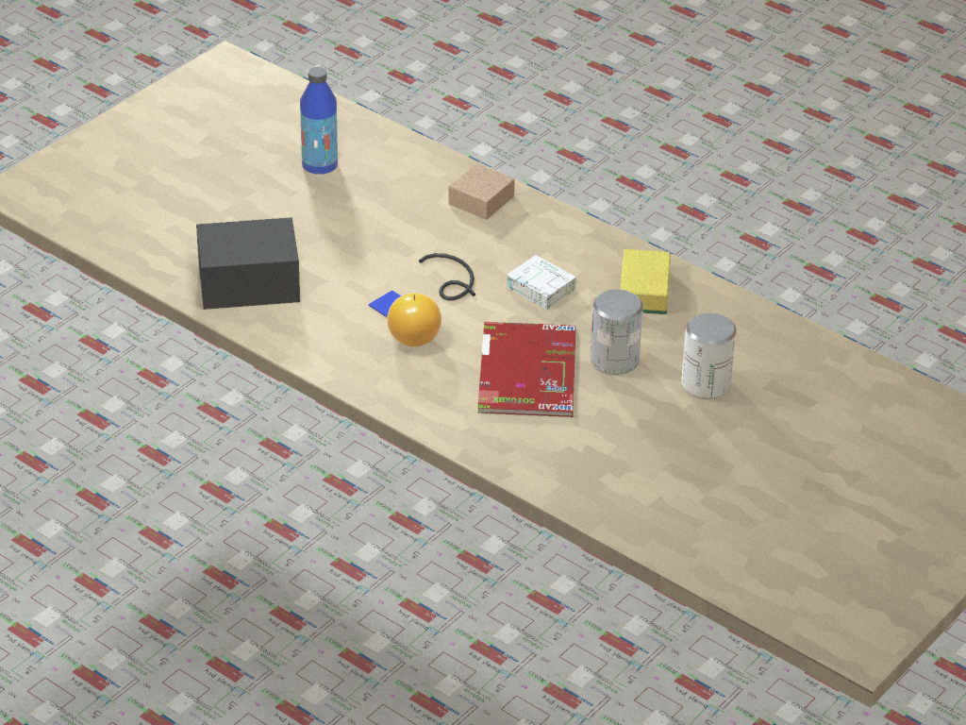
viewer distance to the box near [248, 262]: 403 cm
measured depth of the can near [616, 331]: 391 cm
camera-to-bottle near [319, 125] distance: 429 cm
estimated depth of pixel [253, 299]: 407 cm
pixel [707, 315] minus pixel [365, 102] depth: -195 cm
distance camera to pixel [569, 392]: 391 cm
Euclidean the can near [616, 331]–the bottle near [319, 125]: 69 cm
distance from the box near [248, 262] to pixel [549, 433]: 55 cm
